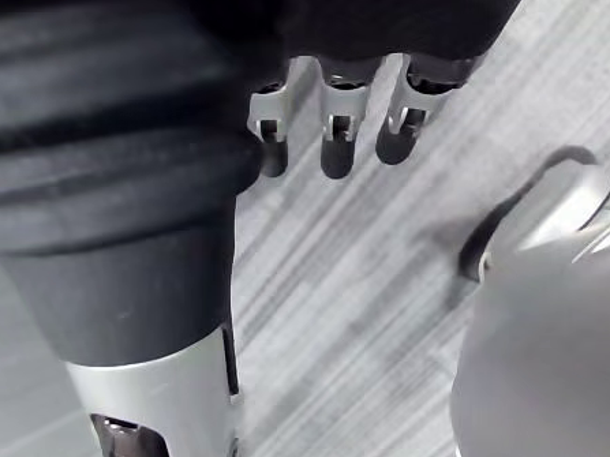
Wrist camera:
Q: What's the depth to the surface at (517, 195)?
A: I'd estimate 569 mm.
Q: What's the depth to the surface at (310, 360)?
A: I'd estimate 648 mm.
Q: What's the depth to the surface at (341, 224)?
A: I'd estimate 629 mm.
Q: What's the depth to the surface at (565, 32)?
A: I'd estimate 557 mm.
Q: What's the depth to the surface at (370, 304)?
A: I'd estimate 622 mm.
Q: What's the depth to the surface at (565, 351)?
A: I'd estimate 103 mm.
